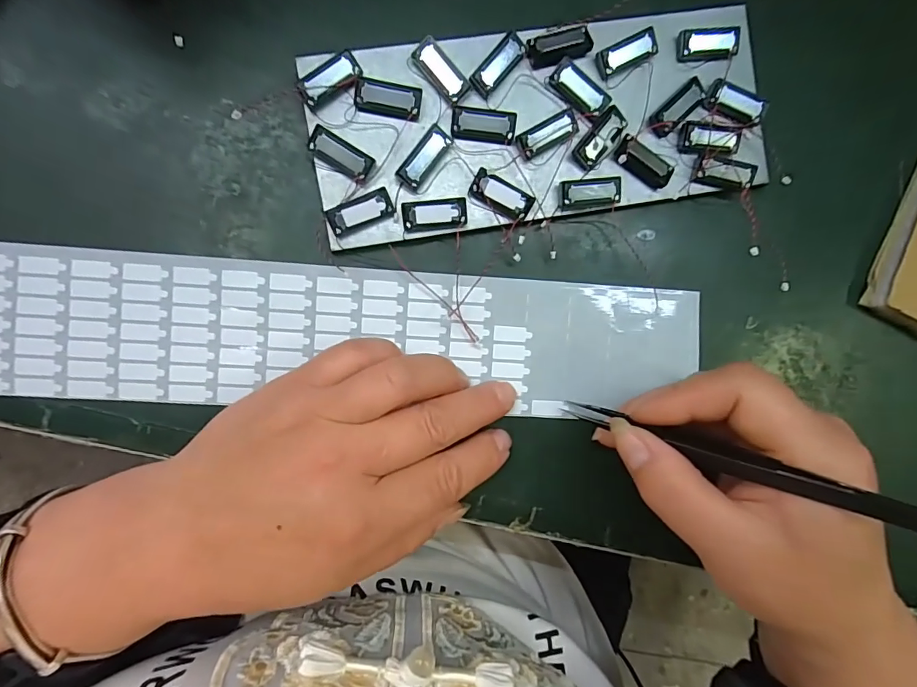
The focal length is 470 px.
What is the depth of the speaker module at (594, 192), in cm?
20.2
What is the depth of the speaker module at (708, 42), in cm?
20.5
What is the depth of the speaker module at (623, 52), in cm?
20.0
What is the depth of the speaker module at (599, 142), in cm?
20.1
